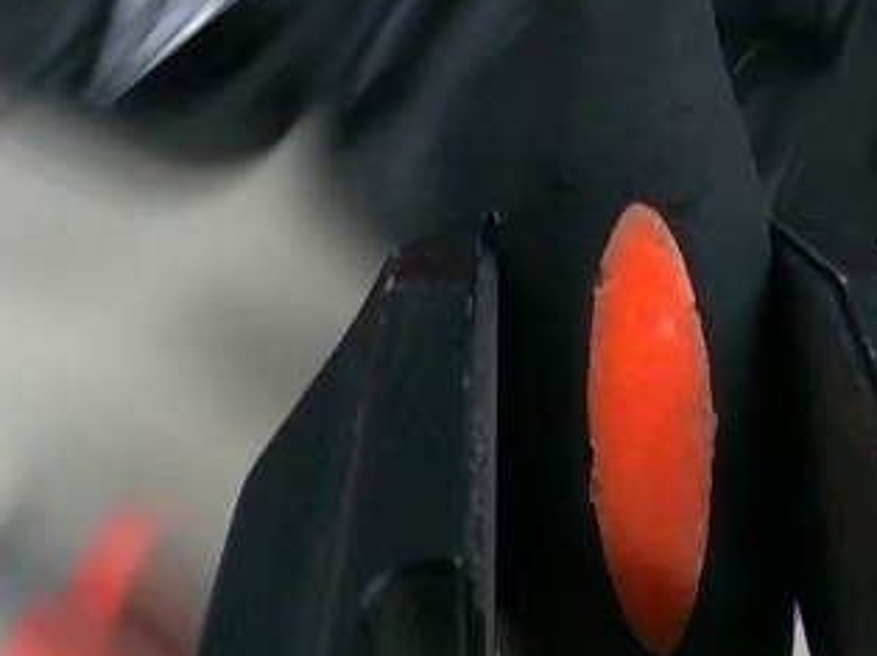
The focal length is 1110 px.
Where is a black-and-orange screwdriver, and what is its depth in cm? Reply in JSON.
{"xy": [627, 333], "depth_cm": 7.5}
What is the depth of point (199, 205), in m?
0.212
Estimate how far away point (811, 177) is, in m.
0.199
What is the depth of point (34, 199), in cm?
21.4
